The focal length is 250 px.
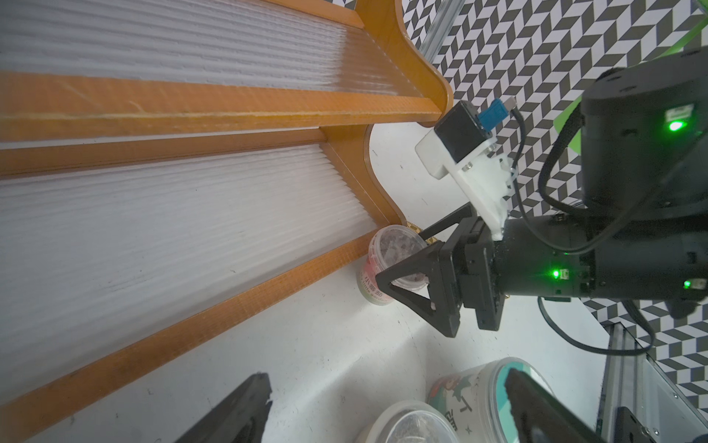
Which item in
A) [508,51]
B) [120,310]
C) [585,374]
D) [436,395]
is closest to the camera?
[120,310]

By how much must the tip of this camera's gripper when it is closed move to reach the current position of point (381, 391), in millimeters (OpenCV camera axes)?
(10, 92, 145)

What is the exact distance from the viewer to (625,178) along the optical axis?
13.3 centimetres

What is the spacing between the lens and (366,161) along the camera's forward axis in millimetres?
338

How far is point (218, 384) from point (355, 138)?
0.285 m

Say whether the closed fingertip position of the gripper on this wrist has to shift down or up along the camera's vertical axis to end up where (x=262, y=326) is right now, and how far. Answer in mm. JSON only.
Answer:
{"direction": "down", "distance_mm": 28}

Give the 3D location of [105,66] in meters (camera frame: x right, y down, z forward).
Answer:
(-0.113, -0.067, 0.105)

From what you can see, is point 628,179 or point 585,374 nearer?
point 628,179

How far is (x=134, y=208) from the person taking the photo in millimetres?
223

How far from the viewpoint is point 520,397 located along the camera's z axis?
77 mm

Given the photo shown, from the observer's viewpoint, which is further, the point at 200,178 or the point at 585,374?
the point at 585,374

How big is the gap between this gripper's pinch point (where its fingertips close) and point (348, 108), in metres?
0.147

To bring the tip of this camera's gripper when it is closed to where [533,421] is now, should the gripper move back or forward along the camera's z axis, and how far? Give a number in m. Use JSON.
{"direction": "back", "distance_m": 0.025}

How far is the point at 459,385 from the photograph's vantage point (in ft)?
0.712

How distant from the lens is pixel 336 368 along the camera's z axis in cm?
23.2

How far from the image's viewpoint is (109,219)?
0.209 meters

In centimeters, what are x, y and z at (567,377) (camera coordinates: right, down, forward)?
(29.7, 20.2, 37.3)

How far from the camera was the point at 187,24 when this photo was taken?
14.4cm

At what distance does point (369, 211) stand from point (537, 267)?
0.737 ft

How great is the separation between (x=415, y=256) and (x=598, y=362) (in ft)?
1.568

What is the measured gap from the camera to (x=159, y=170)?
251mm

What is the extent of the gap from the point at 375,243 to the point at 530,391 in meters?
0.186

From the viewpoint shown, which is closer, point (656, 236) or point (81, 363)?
point (656, 236)

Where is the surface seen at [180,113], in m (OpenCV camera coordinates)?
(-0.077, -0.045, 0.099)

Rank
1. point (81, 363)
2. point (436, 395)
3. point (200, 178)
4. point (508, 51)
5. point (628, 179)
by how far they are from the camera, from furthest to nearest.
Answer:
point (508, 51) → point (200, 178) → point (436, 395) → point (81, 363) → point (628, 179)

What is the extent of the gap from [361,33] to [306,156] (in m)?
0.164

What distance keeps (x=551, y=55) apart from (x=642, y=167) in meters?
0.481
